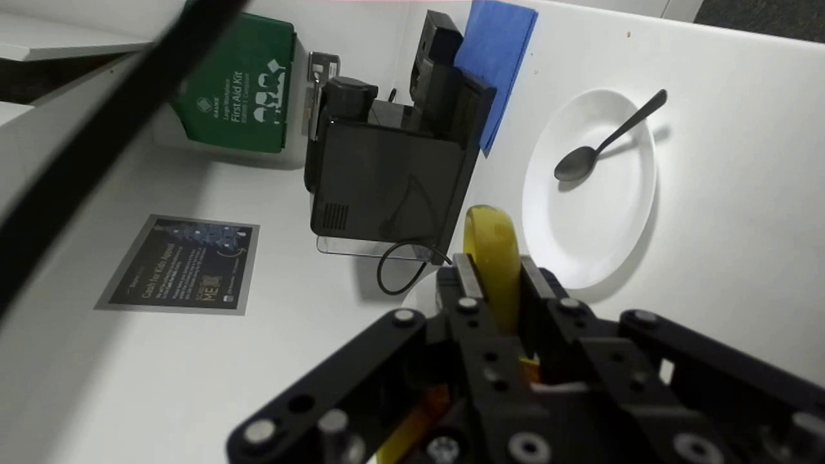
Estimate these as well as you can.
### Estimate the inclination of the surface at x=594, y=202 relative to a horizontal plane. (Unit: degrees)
1°

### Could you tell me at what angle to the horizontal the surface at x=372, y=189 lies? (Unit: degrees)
88°

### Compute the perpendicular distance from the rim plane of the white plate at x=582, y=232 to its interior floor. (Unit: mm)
13 millimeters

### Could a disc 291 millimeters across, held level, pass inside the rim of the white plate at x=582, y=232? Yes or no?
No

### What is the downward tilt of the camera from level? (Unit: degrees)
17°

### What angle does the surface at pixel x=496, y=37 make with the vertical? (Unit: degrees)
90°

